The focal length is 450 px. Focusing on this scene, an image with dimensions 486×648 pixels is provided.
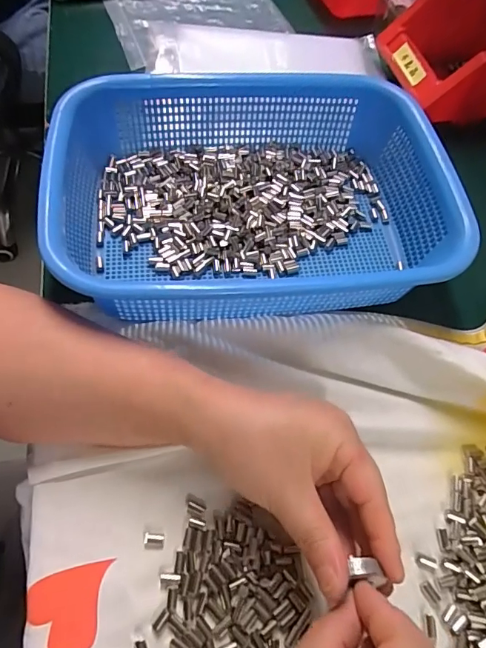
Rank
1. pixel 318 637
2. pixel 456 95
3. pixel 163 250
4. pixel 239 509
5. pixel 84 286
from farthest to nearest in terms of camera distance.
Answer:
1. pixel 456 95
2. pixel 163 250
3. pixel 239 509
4. pixel 84 286
5. pixel 318 637

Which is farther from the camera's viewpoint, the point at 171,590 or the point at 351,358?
the point at 351,358

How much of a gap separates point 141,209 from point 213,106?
0.350ft

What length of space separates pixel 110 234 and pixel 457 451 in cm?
29.7

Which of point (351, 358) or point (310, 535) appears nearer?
point (310, 535)

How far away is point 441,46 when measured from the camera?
47.5cm

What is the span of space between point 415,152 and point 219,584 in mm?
337

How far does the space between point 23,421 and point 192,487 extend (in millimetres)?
107

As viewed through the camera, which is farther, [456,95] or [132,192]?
[456,95]

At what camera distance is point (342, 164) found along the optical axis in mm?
410

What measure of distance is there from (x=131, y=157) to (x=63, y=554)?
0.303m

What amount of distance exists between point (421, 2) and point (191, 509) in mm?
509

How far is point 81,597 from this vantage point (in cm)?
25.3

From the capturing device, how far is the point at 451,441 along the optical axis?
306mm

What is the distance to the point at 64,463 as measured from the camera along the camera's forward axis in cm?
27.7

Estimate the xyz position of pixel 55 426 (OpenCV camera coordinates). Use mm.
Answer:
(-108, 58, 260)

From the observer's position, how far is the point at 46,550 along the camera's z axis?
10.33 inches

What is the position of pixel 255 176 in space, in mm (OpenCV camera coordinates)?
(10, -130, 384)

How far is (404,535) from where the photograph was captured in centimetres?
28.0

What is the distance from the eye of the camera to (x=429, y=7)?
0.434m

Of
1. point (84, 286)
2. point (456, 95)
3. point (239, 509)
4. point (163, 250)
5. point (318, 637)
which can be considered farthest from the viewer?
point (456, 95)

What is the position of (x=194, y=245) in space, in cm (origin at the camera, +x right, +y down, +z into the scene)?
(-3.9, -6.4, 35.4)

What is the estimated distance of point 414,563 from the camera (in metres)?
0.275
